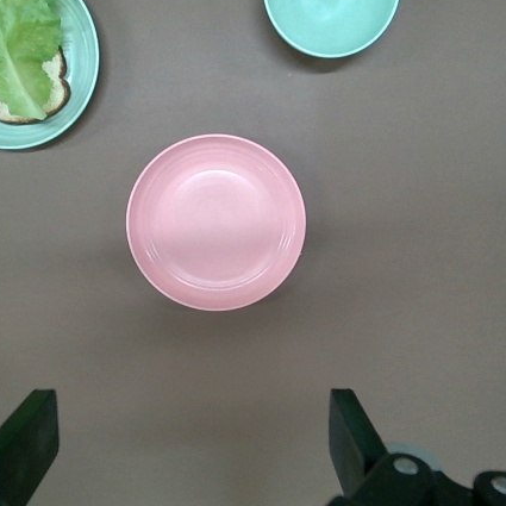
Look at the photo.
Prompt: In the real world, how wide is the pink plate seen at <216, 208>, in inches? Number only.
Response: 8

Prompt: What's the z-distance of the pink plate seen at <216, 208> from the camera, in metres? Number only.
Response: 0.53

